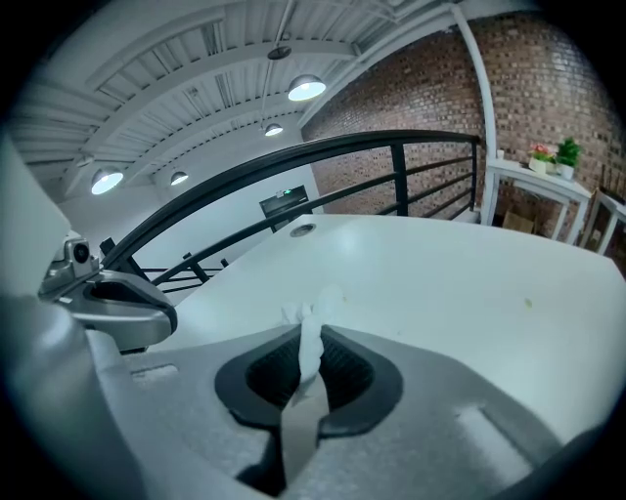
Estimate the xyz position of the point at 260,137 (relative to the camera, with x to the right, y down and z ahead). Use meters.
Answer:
(-1.855, -3.947, 4.088)

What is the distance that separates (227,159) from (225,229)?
237.1 centimetres

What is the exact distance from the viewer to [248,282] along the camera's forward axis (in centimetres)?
23.9

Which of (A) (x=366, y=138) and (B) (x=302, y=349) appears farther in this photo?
(A) (x=366, y=138)

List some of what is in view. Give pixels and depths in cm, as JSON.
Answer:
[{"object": "tissue", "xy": [311, 327], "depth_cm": 9.9}]

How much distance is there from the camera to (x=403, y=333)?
0.107 m

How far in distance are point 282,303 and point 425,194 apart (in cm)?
110.7

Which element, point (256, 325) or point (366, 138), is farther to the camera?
point (366, 138)

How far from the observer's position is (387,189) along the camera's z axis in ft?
8.709

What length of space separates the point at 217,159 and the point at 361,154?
4410 mm

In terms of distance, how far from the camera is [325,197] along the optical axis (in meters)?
0.603

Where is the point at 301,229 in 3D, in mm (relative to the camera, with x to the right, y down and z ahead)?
(-34, -59, 360)

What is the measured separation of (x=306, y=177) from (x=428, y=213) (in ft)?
17.599

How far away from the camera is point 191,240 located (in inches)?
161.40

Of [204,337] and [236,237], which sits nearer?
[204,337]

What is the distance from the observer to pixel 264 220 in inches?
21.74

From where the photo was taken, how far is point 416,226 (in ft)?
0.759

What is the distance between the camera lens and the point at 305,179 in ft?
17.863
